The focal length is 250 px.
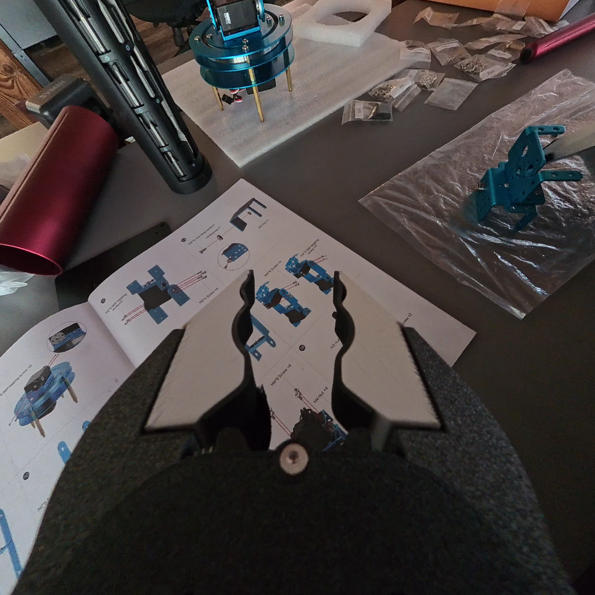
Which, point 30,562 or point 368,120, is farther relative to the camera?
point 368,120

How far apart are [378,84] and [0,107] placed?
2.577 metres

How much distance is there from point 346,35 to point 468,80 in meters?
0.188

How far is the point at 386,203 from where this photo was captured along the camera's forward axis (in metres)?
0.257

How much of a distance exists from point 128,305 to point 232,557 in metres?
0.250

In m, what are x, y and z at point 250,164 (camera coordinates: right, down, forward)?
(-0.057, -0.164, 0.307)

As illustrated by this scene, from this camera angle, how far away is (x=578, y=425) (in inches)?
6.48

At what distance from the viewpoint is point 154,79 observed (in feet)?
0.703

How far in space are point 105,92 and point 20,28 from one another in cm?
99.8

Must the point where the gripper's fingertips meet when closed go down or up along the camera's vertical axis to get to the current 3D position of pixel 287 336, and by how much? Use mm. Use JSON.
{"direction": "down", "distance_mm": 48}

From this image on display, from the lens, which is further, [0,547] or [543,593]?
[0,547]

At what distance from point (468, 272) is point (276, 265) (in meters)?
0.171

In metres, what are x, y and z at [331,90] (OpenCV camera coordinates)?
(0.046, -0.283, 0.340)

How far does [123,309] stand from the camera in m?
0.235

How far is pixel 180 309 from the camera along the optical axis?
231mm

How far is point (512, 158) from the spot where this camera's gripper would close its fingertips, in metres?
0.220

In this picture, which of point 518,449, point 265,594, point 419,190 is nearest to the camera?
point 265,594

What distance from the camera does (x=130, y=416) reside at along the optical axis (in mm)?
63

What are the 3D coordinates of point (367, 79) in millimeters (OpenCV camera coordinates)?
(95, -296, 338)

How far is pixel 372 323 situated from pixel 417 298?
13.9 centimetres

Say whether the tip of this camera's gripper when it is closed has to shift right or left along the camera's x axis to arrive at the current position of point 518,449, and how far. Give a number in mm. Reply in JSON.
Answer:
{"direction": "right", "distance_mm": 145}

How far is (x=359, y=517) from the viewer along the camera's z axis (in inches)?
1.72

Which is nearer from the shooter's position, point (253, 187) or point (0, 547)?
point (0, 547)

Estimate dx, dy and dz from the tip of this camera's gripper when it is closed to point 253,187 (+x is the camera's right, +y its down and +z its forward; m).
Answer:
(-0.051, -0.113, 0.137)

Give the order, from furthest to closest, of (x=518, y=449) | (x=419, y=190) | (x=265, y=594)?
(x=419, y=190) → (x=518, y=449) → (x=265, y=594)

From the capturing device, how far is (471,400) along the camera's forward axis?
0.068 metres

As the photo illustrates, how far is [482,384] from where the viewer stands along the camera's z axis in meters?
0.181
